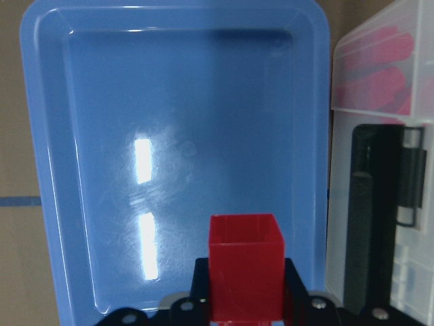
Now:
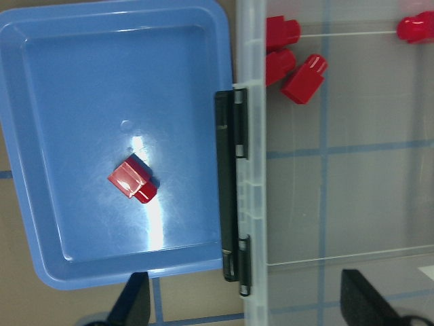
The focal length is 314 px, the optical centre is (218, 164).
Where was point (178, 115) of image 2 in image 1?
[252, 138]
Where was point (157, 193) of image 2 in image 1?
hidden
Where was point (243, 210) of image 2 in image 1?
[398, 299]
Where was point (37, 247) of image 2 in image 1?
[67, 299]
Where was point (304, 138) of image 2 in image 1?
hidden
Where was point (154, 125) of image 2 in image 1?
[222, 150]
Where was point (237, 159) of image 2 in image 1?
[398, 227]
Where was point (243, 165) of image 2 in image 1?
[407, 236]
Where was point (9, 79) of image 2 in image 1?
[46, 83]
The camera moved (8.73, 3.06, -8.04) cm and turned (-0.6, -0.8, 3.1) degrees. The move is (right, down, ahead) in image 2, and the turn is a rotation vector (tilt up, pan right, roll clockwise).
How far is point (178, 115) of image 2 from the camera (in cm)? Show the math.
Same point in image 1: (252, 138)
Lens distortion: small
With the camera's turn undone = (252, 138) rotated by (0.6, 0.8, -3.1) degrees = (255, 133)
Parallax in x = 255 - 178 = 77 px
Pixels from centre = 255 - 218 = 37 px
Depth = (focal length * move right - pixels from centre * move ahead) / parallax = (314 * 8.73 - 37 * (-8.04)) / 77 = (2741.22 - (-297.48)) / 77 = 3038.7 / 77 = 39.5 cm
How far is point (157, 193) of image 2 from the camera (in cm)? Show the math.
Same point in image 1: hidden, so can't triangulate
Depth by eye: about 41.0 cm
